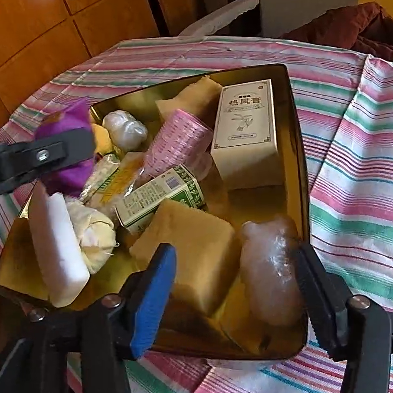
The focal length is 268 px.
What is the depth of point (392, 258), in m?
0.168
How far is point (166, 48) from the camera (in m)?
0.560
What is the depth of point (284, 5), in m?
0.820
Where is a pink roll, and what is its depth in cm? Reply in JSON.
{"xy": [178, 139], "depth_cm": 23.2}
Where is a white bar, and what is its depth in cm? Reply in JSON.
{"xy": [57, 247], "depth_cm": 15.2}
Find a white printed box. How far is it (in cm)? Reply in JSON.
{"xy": [246, 131], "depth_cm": 21.2}
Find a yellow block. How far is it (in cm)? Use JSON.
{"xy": [193, 256], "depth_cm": 16.1}
